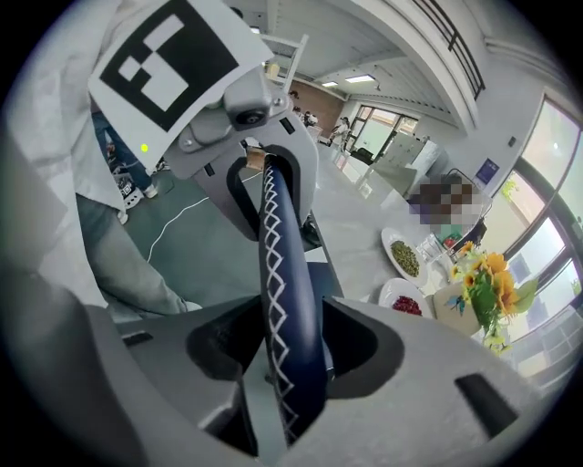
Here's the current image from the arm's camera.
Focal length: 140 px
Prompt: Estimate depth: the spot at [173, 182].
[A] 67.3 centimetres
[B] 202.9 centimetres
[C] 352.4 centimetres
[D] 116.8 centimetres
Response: D

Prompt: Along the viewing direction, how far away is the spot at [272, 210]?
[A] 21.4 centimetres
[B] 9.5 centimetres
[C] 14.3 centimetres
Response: B

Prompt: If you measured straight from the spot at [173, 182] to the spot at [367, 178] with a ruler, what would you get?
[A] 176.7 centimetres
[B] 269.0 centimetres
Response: A

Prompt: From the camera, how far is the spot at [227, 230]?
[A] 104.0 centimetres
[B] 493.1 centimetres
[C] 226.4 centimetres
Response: A

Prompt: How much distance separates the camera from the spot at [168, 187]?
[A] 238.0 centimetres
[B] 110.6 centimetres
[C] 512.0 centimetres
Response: B

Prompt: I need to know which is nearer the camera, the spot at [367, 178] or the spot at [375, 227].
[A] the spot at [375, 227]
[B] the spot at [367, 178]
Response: A

